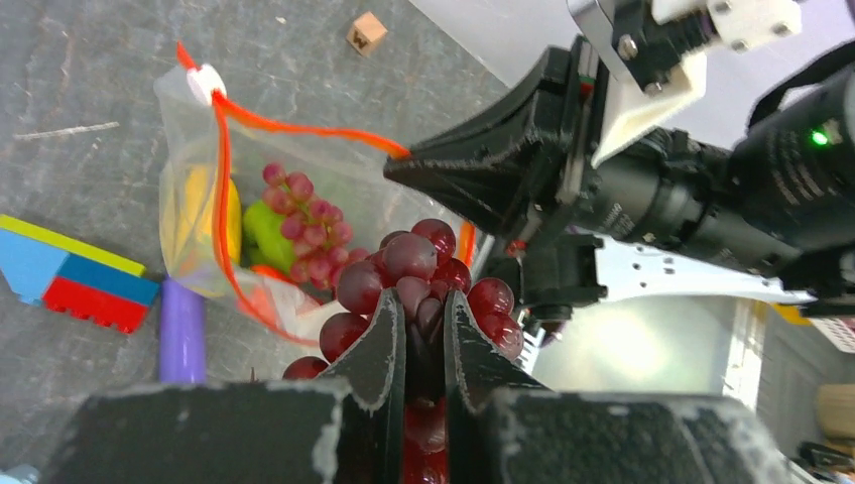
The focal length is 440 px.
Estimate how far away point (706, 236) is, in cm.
19.9
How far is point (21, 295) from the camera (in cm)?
30.8
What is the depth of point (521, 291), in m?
0.454
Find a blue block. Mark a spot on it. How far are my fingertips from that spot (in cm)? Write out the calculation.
Where the fingertips would meet: pixel (428, 297), depth ≈ 14.9 cm
Blue block: pixel (30, 259), depth ≈ 31.2 cm
Ahead = object depth - fingertip depth = 31.2 - 14.9 = 16.3 cm
Right of the fingertips ≈ -29.0 cm
Down from the fingertips ≈ -0.7 cm
Straight-line distance = √(ahead² + right² + down²) = √(16.3² + (-29.0)² + (-0.7)²) = 33.3 cm
